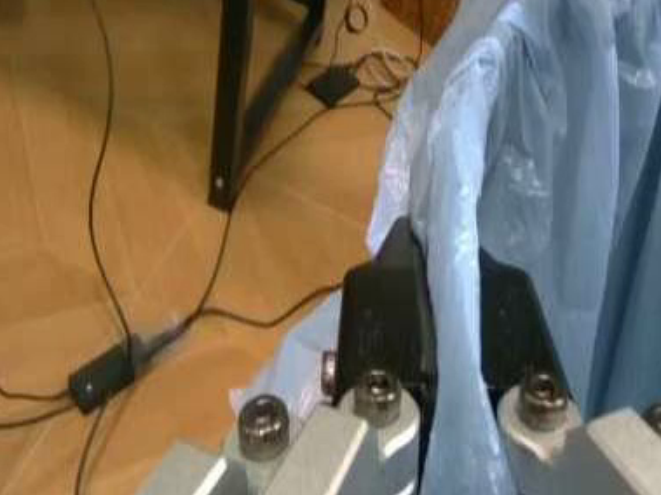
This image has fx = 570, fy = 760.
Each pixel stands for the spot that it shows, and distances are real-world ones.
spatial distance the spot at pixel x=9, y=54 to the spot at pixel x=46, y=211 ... 0.5 meters
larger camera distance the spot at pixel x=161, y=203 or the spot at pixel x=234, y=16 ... the spot at pixel x=161, y=203
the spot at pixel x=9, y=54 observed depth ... 1.5 meters
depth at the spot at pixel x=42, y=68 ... 1.5 meters
